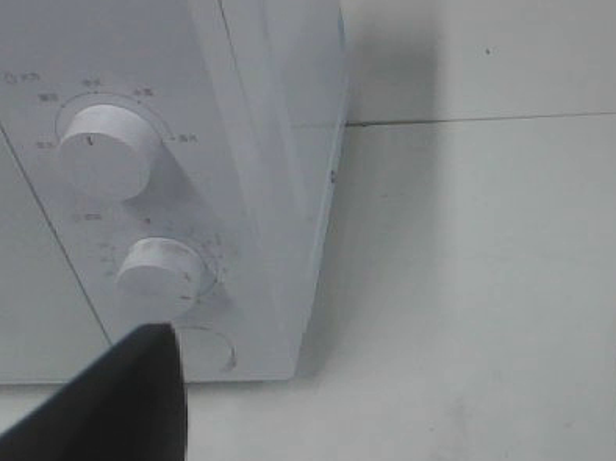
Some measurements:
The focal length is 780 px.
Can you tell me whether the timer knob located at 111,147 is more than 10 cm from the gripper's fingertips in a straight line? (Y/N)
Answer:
Y
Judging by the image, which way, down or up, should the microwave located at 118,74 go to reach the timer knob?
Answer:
down
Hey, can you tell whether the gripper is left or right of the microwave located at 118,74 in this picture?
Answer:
right
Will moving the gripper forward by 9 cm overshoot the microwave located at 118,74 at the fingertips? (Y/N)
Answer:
N
